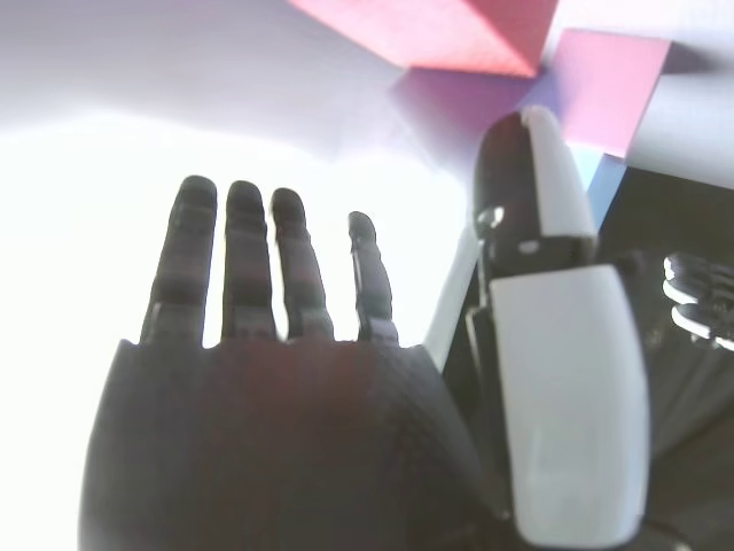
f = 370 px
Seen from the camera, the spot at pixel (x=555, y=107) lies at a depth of 21cm.
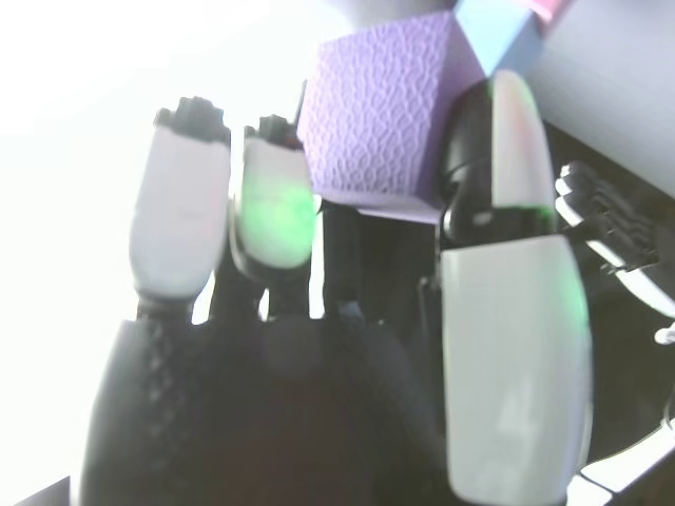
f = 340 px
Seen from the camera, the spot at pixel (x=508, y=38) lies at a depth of 21cm.
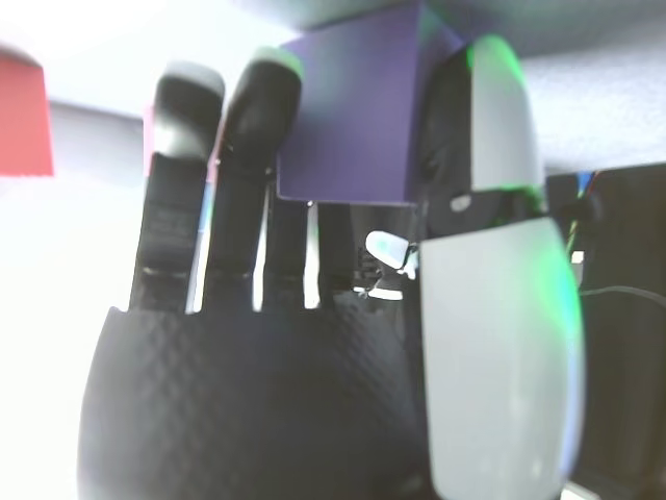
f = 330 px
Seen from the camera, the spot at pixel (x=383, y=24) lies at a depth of 8cm.
